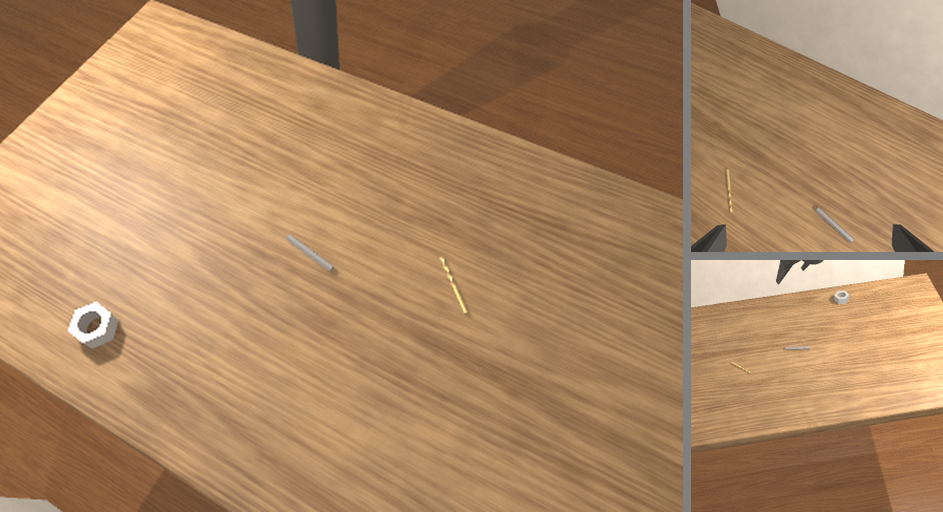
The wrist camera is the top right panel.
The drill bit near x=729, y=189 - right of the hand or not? no
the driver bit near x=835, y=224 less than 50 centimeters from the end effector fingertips yes
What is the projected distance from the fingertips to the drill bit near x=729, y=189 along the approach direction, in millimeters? About 290 millimeters.
